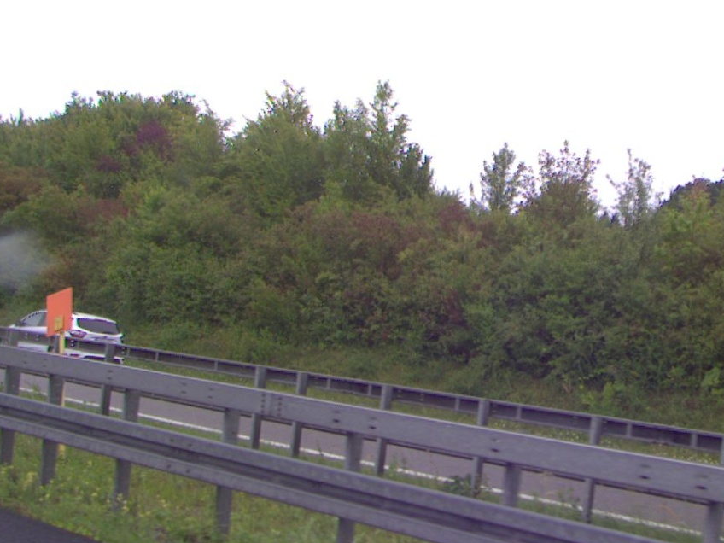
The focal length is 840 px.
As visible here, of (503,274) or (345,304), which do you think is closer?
(503,274)

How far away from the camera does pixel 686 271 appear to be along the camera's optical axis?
22894 mm

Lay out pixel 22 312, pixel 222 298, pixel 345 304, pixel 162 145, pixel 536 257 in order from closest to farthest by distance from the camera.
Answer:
pixel 536 257 → pixel 345 304 → pixel 222 298 → pixel 22 312 → pixel 162 145

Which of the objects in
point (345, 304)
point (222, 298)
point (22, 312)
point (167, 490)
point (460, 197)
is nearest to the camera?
point (167, 490)

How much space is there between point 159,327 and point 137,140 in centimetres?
1604

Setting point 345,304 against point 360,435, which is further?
point 345,304

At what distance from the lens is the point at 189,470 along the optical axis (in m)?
6.57

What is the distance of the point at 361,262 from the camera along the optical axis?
30.1 meters

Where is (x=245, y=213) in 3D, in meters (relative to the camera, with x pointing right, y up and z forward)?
(-4.80, 2.28, 38.21)

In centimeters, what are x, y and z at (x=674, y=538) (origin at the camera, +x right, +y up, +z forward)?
(285, -234, 721)

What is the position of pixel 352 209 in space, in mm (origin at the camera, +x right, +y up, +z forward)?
(-254, 2330, 34893)

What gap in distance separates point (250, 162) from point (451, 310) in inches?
534

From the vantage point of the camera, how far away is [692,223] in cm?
2284

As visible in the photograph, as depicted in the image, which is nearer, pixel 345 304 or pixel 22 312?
pixel 345 304

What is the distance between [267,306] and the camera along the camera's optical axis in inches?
1223

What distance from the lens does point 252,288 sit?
108ft

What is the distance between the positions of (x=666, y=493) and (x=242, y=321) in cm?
2953

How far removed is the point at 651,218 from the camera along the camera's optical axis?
22631 millimetres

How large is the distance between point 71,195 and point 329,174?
15.8 m

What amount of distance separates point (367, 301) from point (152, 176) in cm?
1790

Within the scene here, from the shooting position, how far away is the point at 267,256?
33.1 metres

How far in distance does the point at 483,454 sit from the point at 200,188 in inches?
1427

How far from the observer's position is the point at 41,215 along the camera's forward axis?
142 ft
